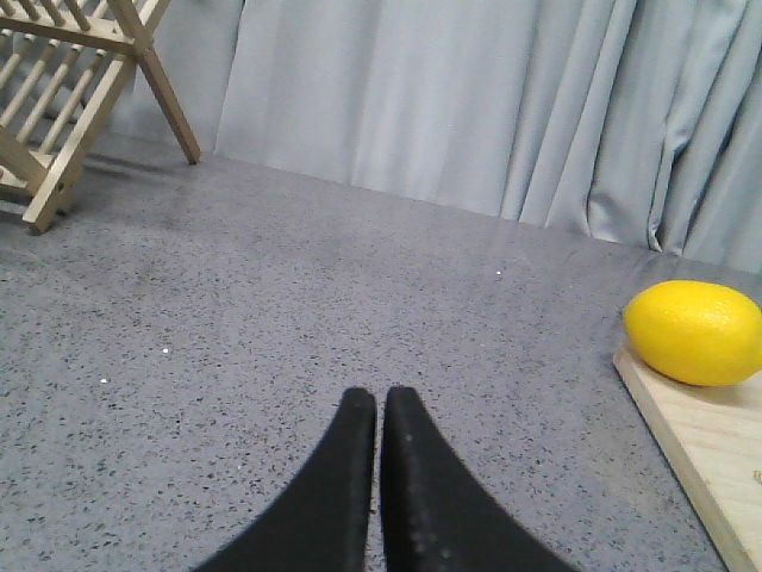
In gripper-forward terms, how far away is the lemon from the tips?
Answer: Estimated 22.4 cm.
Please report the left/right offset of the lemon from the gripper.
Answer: For the lemon: 19.4 cm right.
